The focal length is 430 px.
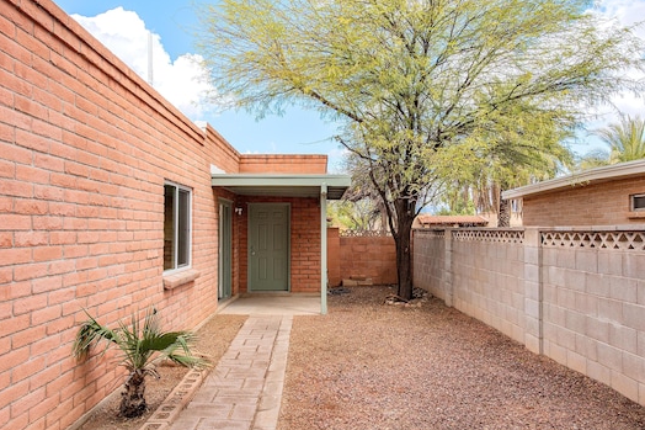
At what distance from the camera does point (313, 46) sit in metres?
8.19

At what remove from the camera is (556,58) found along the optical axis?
7712 millimetres

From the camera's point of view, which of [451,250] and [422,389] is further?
[451,250]

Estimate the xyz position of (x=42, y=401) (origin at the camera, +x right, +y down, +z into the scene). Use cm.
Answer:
(-189, 125, 288)

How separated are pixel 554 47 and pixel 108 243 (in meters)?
7.90

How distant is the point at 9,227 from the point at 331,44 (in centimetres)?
659

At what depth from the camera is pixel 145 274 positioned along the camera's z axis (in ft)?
15.6

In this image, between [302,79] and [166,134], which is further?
[302,79]

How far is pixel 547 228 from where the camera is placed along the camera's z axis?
5.50 m

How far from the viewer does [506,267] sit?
21.6 feet

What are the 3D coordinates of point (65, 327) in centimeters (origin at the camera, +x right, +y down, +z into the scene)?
(-189, 83, 315)

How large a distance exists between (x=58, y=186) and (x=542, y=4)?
8.12 m

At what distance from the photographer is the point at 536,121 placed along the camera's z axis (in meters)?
7.39

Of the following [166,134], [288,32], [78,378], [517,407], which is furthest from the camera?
[288,32]

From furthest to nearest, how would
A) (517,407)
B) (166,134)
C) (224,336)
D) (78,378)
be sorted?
(224,336) → (166,134) → (517,407) → (78,378)

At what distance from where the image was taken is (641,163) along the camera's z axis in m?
8.05

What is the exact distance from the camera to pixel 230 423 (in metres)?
3.53

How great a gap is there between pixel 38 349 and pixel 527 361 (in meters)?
5.09

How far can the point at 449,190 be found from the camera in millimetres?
8294

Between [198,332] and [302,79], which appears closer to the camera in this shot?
[198,332]

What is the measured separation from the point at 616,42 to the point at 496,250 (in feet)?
13.8

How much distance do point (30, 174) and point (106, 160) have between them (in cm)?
111

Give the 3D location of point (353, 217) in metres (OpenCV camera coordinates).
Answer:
(2.15, 0.18, 30.14)
